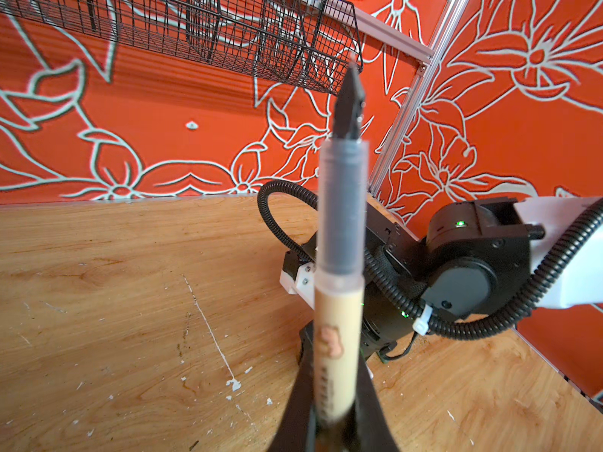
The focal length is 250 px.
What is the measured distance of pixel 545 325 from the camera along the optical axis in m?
0.524

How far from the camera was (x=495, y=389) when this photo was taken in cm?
39.1

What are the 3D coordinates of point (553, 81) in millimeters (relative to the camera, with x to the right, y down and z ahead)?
(518, -277, 459)

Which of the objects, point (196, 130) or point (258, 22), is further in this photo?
point (196, 130)

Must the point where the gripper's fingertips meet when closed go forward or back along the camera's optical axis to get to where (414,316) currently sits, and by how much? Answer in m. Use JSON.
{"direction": "forward", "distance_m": 0.083}

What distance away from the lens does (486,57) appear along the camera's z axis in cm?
55.2

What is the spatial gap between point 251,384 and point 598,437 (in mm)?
555

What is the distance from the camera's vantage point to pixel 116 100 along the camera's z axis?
43.3cm

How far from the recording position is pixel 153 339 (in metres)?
0.336

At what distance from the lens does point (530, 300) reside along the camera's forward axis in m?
0.136

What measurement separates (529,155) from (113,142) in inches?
32.56

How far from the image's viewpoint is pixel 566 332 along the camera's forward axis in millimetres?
495

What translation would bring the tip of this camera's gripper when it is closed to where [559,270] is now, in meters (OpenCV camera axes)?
(0.135, -0.024, 0.032)

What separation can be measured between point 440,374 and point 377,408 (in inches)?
16.45

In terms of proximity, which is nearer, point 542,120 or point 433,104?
point 542,120

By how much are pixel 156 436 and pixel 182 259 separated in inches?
8.76

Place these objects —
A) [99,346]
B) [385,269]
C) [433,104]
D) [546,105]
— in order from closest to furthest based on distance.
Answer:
1. [385,269]
2. [99,346]
3. [546,105]
4. [433,104]

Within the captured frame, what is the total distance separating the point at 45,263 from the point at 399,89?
2.634 ft

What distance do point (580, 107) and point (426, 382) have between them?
56.7cm

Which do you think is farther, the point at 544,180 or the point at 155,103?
the point at 544,180

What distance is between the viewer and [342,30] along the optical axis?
1.674 ft

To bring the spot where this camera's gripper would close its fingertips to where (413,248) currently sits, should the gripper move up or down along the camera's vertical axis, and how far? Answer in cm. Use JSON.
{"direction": "up", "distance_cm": 3.0}

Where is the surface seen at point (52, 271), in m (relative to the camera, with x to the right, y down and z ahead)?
(-0.321, 0.055, 0.369)

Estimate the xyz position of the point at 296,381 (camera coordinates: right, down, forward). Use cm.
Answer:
(-0.1, 4.4, 7.9)

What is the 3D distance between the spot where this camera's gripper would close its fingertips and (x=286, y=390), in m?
0.271

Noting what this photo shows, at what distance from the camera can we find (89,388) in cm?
28.8

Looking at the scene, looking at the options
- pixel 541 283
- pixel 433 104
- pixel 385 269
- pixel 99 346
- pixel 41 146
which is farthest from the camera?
pixel 433 104
